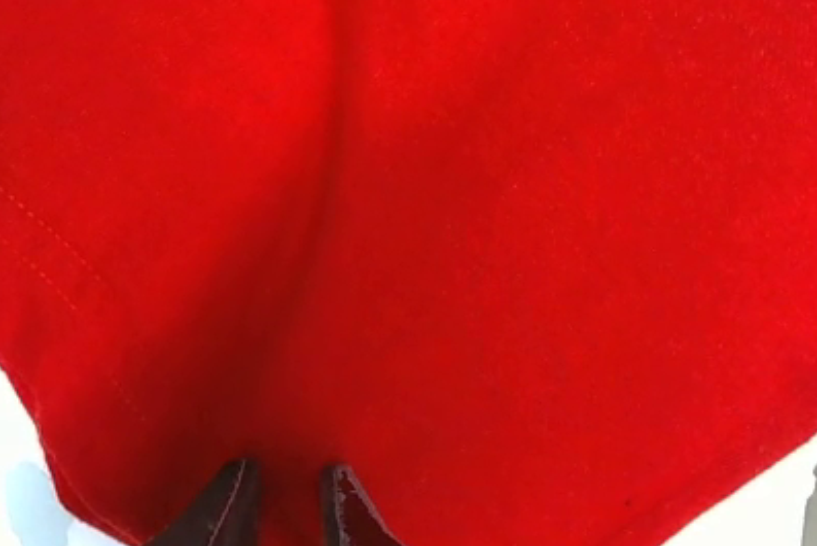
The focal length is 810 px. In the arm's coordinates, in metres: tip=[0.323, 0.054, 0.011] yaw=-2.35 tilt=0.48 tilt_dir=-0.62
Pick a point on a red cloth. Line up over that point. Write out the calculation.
Red cloth: pixel (517, 182)
Spot straight below the gripper: (288, 476)
Gap right in the image ≈ 0.038 m
Gap up in the image ≈ 0.054 m
Image right, in the arm's axes = (cos(yaw), sin(yaw)) = (cos(-2.35), sin(-2.35)) = (-0.703, -0.711)
Image up, in the arm's axes = (-sin(yaw), cos(yaw)) = (0.711, -0.703)
Move = gap right × image right + gap up × image up = 0.038 × (-0.703, -0.711) + 0.054 × (0.711, -0.703) = (0.012, -0.065) m
Goal = tip + move = (0.323, 0.054) + (0.012, -0.065) = (0.335, -0.011) m
Distance to move = √(0.012² + (-0.065)²) = 0.066 m
Lined up to begin with (within 0.02 m)? 0.066 ≥ 0.02, so no
